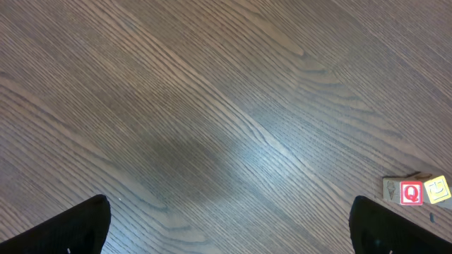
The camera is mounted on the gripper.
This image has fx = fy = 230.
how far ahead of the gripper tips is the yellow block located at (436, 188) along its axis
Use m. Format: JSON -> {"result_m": 0.159}
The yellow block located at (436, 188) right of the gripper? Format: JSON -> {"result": true}
